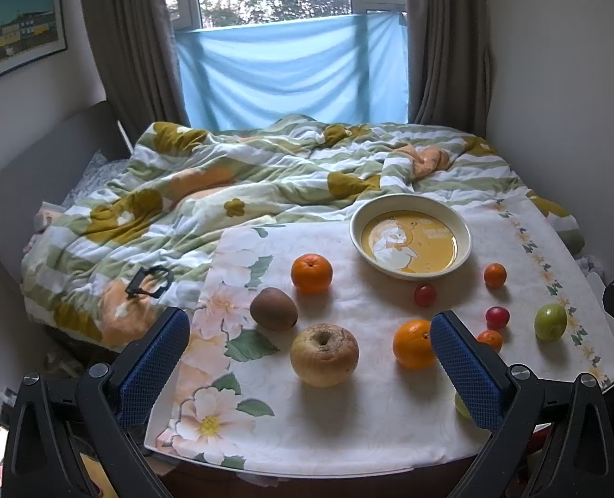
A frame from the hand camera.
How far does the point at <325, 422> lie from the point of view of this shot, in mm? 266 mm
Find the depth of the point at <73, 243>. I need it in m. 0.704 m
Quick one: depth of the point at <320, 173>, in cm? 90.1 cm
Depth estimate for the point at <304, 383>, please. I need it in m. 0.305 m
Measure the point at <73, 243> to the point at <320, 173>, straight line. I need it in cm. 86.5 cm
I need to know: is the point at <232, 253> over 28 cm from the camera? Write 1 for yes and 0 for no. 1
